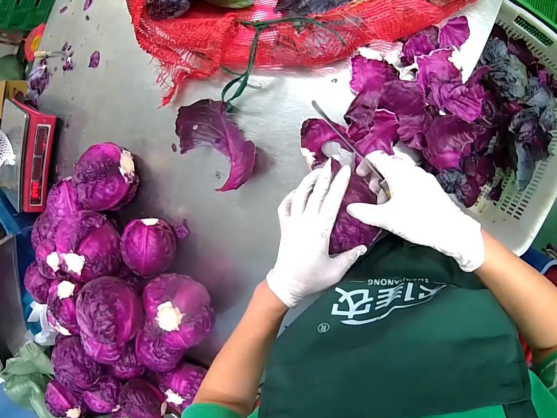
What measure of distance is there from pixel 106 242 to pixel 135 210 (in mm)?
117

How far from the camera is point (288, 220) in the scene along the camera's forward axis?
358mm

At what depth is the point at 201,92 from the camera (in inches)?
18.68

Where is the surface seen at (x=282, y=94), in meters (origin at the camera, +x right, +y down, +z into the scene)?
(0.006, -0.173, 0.433)

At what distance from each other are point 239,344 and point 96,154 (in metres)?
0.388

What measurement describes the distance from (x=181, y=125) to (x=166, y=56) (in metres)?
0.118

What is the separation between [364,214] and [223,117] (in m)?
0.274

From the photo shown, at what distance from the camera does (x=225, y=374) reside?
0.319 m

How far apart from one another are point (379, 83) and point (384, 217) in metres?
0.188

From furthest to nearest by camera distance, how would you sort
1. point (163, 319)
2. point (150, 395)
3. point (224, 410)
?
1. point (150, 395)
2. point (163, 319)
3. point (224, 410)

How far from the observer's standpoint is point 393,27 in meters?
0.310

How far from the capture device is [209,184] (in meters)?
0.507

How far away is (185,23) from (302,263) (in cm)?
37.4

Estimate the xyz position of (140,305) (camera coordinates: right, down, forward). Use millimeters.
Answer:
(-225, 152, 434)

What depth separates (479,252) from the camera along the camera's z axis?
22.9cm

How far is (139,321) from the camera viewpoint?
0.421 m

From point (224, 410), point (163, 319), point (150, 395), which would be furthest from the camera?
point (150, 395)

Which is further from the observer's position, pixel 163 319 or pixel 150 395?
pixel 150 395

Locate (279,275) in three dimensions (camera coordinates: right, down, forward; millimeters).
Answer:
(2, 76, 339)

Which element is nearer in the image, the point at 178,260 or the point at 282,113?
the point at 282,113

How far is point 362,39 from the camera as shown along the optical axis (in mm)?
341

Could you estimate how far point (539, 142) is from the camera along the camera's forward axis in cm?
57.0
